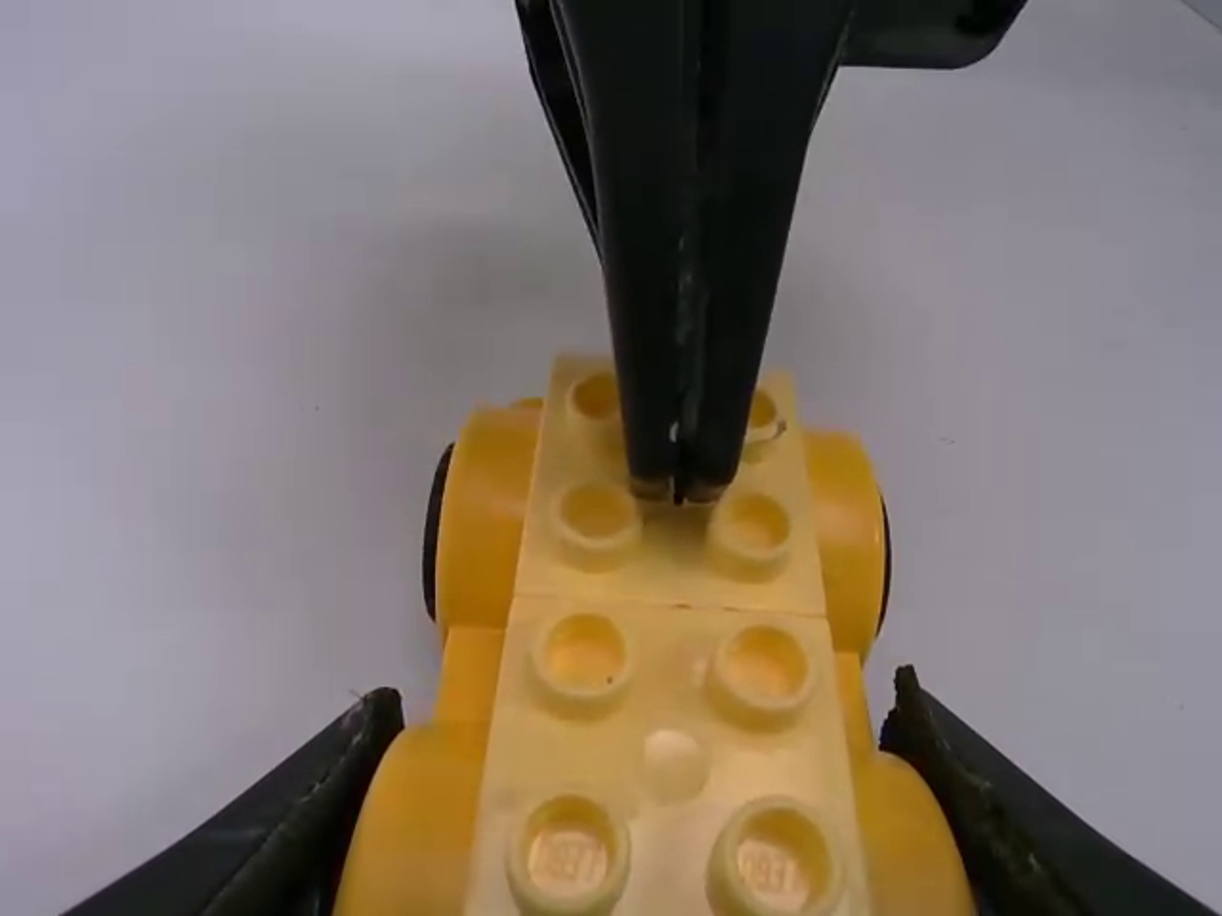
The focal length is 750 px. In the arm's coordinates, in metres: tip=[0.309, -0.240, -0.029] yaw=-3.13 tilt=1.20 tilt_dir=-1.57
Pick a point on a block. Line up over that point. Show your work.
Block: at (669, 777)
Going straight down, the gripper lands at: (631, 735)
Error right in the image ≈ 0.003 m
Error up in the image ≈ -0.016 m
Image right, in the arm's axes = (cos(yaw), sin(yaw)) = (cos(-3.13), sin(-3.13)) = (-1.000, -0.012)
Image up, in the arm's axes = (-sin(yaw), cos(yaw)) = (0.012, -1.000)
Move = error right × image right + error up × image up = 0.003 × (-1.000, -0.012) + (-0.016) × (0.012, -1.000) = (-0.003, 0.016) m
Target = tip + move = (0.309, -0.240) + (-0.003, 0.016) = (0.306, -0.224) m
Distance to move = √((-0.003)² + 0.016²) = 0.016 m
Lined up before the move (within 0.02 m)? 0.016 < 0.02, so yes
